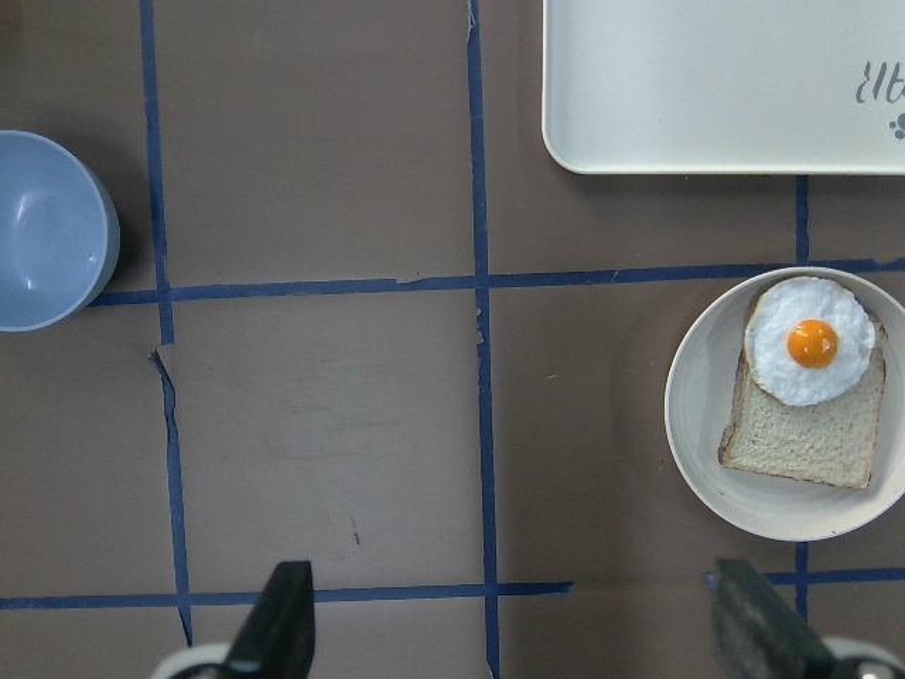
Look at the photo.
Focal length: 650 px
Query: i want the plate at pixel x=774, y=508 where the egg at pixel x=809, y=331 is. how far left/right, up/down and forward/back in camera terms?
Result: Right by 0.9 cm / up by 13.3 cm / back by 3.2 cm
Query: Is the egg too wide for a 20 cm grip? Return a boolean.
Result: False
